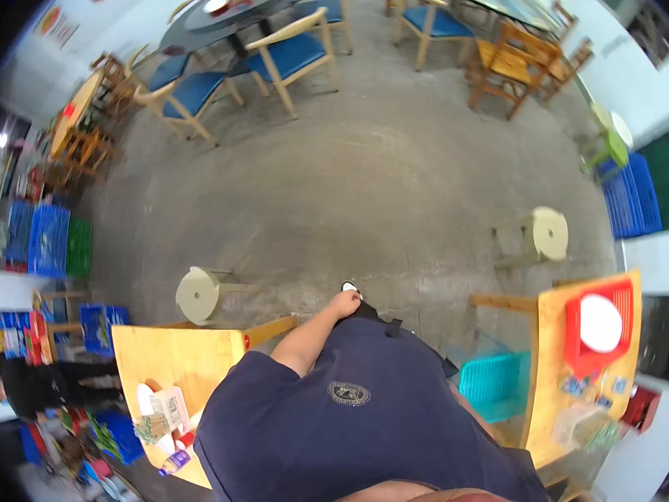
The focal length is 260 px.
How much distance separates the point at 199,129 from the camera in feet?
5.224

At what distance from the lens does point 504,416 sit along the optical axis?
2.870 feet

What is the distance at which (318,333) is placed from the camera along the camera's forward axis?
1.756ft

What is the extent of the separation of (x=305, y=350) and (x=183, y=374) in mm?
626

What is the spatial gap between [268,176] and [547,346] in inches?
69.16

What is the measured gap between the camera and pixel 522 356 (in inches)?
33.82

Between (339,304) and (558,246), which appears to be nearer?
(339,304)

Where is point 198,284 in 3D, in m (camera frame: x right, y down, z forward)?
(-0.649, 0.152, 1.108)

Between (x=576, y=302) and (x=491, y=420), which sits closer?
(x=576, y=302)

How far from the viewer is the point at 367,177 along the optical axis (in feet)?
5.008

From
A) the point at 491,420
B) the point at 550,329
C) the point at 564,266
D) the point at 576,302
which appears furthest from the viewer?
the point at 564,266

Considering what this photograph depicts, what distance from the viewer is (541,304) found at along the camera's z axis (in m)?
0.632

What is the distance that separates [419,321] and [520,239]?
2.904ft

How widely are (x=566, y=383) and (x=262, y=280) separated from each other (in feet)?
5.315

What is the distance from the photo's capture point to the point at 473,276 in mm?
1378

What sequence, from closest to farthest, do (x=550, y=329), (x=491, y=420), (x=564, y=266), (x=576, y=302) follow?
(x=576, y=302)
(x=550, y=329)
(x=491, y=420)
(x=564, y=266)

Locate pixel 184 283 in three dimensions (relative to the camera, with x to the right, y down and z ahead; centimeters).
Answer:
(-73.6, 15.0, 111.0)

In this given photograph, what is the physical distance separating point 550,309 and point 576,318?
0.352 feet

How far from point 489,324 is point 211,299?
1.553 metres

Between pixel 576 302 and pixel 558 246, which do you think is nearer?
pixel 576 302

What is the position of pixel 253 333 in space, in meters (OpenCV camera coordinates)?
(-0.338, 0.337, 0.993)

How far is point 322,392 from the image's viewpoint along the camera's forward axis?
256mm

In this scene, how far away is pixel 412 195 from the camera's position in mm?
1483
